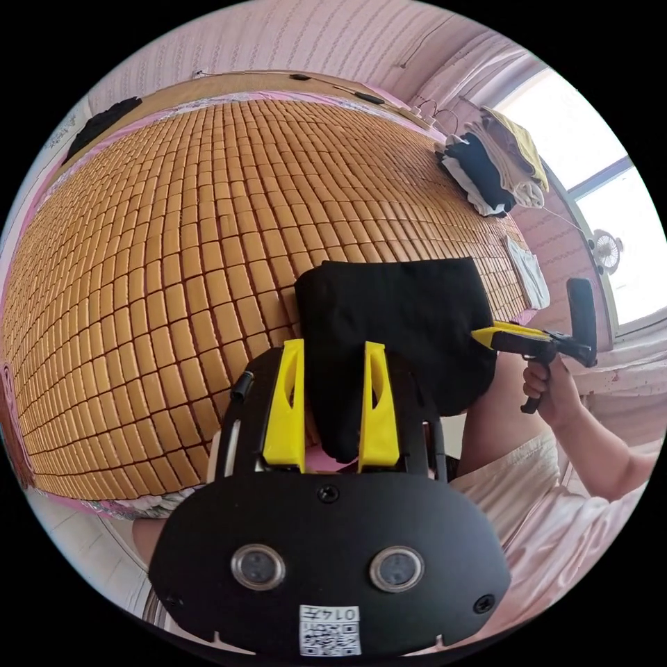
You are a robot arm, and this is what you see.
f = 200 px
Operator: Is the spot at pixel (499, 376) at less than 20 centimetres from the camera?
Robot: no
Operator: Is the spot at pixel (417, 227) at less than 52 centimetres from the camera?
Robot: yes
Operator: Is the spot at pixel (170, 370) at less than 8 centimetres from the camera?
Robot: no
Operator: Is the spot at pixel (205, 350) at less than 30 centimetres from the camera?
Robot: yes
